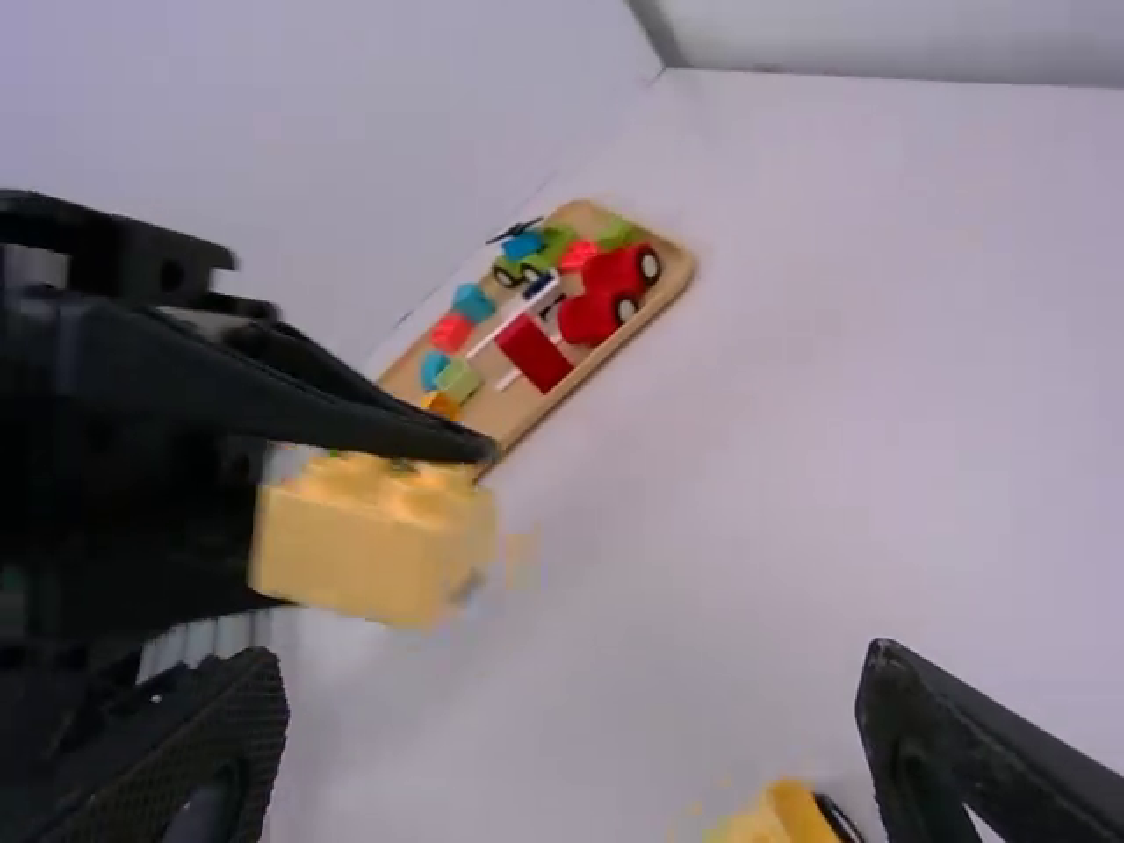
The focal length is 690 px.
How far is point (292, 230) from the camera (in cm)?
74.1
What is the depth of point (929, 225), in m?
0.40
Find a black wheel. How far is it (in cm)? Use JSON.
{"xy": [650, 267], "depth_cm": 53.0}
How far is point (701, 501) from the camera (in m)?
0.38
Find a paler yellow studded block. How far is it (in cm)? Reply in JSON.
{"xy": [364, 536], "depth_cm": 11.7}
